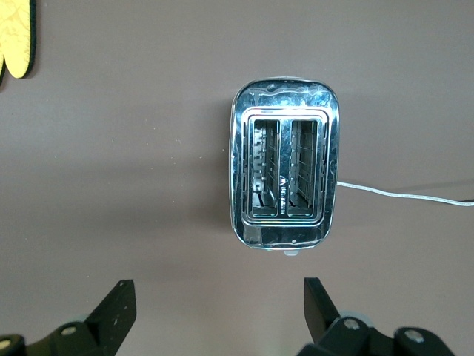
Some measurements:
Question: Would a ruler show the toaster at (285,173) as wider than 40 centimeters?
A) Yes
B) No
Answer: B

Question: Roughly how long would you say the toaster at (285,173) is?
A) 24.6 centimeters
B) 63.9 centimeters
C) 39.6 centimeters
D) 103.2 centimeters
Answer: A

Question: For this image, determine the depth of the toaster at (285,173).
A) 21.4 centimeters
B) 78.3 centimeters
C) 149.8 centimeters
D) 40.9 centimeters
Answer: D

